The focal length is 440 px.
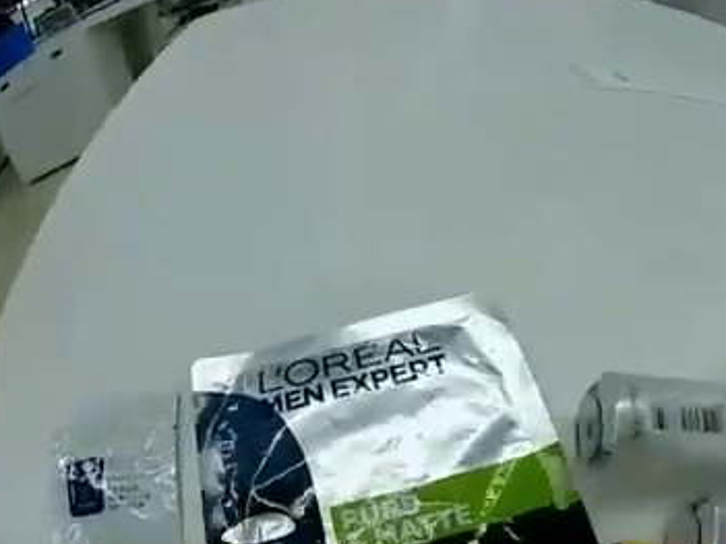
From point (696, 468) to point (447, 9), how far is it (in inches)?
22.44

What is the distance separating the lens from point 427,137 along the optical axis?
0.253 m

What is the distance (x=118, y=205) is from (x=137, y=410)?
160mm

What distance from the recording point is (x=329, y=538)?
0.358 ft

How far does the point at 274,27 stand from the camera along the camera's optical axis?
50.2 centimetres

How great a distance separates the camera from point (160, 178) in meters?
0.266

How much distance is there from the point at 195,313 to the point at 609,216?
20.0cm

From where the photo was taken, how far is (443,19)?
452mm

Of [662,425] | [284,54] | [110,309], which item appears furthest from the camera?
[284,54]

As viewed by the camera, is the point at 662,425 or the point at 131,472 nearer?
the point at 662,425

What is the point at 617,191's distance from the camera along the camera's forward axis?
0.207 metres

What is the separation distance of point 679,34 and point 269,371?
0.792 meters

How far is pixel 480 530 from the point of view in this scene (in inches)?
4.11

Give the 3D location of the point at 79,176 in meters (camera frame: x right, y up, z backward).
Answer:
(-0.237, 0.090, -0.304)

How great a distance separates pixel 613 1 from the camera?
643mm

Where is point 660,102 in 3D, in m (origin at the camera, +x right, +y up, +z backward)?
(0.243, 0.160, -0.292)

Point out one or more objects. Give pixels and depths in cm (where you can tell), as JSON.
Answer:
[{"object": "silver-grey bottle", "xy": [710, 425], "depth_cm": 9.0}, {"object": "small clear plastic packet", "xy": [114, 480]}, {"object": "round white table", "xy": [425, 139], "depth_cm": 25.1}]

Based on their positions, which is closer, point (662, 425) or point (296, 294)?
point (662, 425)
